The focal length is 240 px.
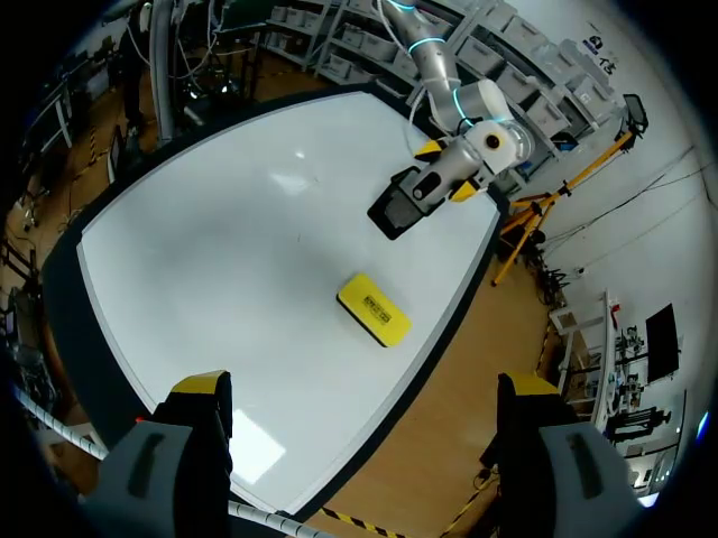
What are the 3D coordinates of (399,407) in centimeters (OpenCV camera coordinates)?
(5.3, 20.0, 31.3)

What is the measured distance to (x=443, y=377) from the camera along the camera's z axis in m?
1.229

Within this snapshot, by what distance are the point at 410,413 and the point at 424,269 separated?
1.007 m

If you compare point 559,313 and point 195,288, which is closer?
point 195,288

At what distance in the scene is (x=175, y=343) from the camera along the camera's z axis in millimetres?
227

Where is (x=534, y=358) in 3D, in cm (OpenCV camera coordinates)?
(150.8, 74.4, 160.7)

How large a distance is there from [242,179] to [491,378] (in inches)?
68.04

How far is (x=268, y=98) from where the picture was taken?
4.968ft

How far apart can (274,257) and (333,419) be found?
24.3 centimetres

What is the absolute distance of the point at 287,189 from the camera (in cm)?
37.3

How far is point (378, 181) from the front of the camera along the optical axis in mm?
460

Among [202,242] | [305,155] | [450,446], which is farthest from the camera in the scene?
[450,446]

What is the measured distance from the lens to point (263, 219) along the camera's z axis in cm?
33.8

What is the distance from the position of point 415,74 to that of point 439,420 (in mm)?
2510

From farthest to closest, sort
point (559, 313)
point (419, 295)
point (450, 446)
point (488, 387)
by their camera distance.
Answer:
point (559, 313) > point (488, 387) > point (450, 446) > point (419, 295)

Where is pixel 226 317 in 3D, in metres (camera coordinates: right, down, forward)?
(-0.183, 0.057, 0.270)

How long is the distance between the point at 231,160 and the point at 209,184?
0.220 ft

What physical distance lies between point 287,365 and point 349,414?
0.350 feet

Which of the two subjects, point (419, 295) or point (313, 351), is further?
point (419, 295)

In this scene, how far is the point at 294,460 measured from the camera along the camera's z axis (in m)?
0.230

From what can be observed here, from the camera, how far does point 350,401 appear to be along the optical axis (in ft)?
0.950

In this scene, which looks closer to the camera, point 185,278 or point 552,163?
point 185,278

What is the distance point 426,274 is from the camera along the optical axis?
0.416m
